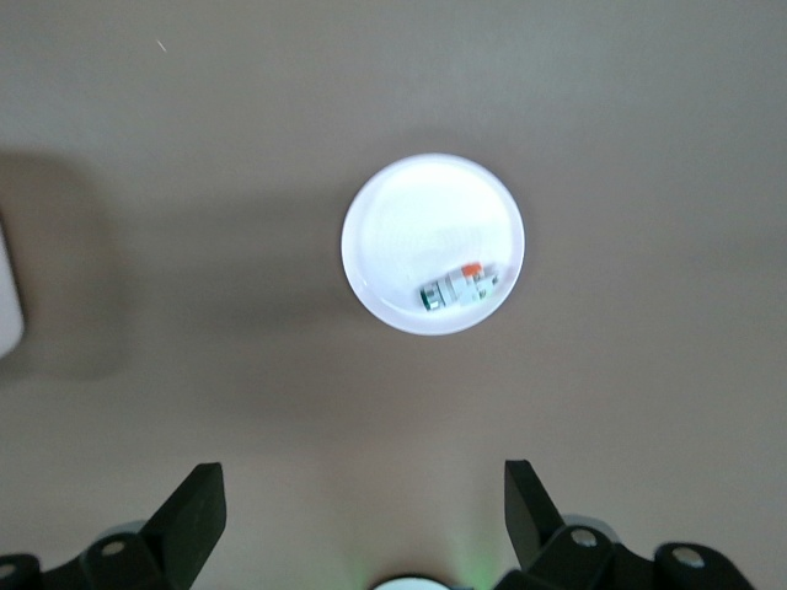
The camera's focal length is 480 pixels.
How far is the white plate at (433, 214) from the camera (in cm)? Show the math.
True size ~ 18.5 cm
Edge pixels: (342, 244), (524, 244)
Size in the image = 524 - 342 = 182 px
Distance = focal length * true size / size in the image = 480 * 18.5 / 182 = 48.8 cm
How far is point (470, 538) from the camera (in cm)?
62.0
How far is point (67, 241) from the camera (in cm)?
50.5
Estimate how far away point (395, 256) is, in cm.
49.5
